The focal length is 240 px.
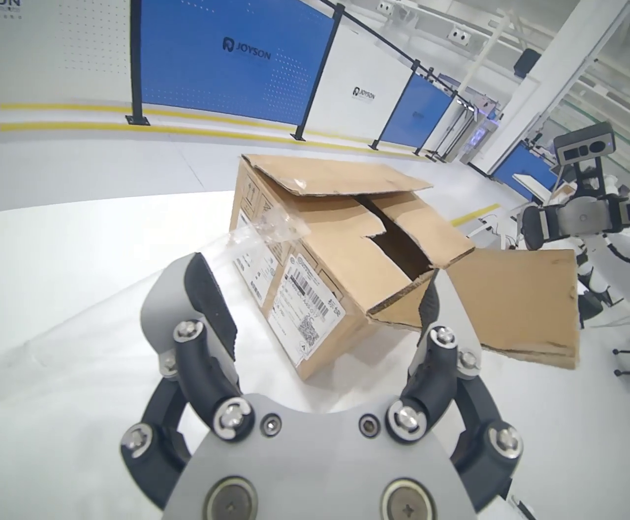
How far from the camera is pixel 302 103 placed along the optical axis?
2300 mm

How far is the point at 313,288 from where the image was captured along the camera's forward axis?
0.23 metres

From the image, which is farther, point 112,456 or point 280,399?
point 280,399

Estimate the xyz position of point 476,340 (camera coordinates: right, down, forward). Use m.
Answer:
(0.058, 0.030, 0.085)

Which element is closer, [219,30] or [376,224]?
[376,224]

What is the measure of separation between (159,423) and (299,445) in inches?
1.73

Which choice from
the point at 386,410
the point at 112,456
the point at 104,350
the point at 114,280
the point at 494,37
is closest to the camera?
the point at 386,410

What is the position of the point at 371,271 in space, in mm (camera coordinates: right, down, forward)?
(48, 10, 221)

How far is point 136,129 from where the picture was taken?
1587mm

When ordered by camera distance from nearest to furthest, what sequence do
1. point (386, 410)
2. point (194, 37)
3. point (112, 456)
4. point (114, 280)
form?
1. point (386, 410)
2. point (112, 456)
3. point (114, 280)
4. point (194, 37)

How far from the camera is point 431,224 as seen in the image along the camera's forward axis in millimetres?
376

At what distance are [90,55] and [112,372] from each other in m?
2.08

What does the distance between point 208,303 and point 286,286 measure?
166mm

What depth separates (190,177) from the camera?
1467mm

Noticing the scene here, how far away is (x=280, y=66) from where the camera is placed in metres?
1.92

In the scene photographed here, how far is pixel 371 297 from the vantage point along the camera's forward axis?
0.656ft

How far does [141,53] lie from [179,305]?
86.31 inches

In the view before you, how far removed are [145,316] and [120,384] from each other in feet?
0.74

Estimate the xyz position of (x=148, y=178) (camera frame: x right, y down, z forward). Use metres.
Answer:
(-0.997, -0.470, 1.316)

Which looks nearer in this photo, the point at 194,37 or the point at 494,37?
the point at 194,37

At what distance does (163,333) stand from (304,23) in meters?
2.52

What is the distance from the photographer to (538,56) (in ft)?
12.26

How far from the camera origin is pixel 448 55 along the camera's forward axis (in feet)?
15.44
